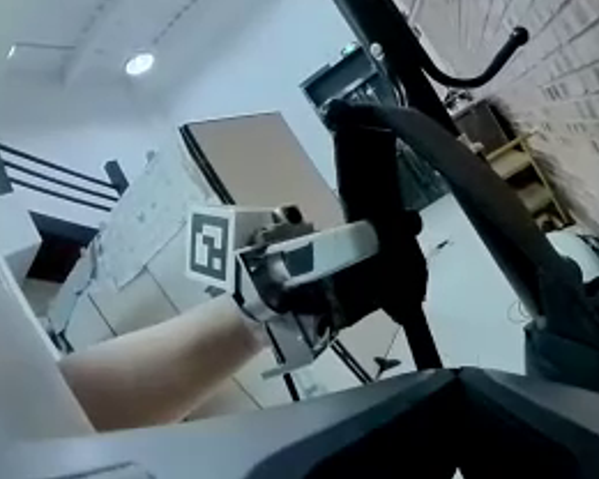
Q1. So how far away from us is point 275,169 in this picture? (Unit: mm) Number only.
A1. 2372

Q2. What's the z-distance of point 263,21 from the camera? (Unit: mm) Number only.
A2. 5394

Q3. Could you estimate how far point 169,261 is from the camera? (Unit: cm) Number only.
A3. 233.1

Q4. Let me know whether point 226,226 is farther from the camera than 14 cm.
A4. Yes.

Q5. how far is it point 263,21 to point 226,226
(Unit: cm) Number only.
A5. 618.9

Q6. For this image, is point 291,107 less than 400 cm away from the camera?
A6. No.

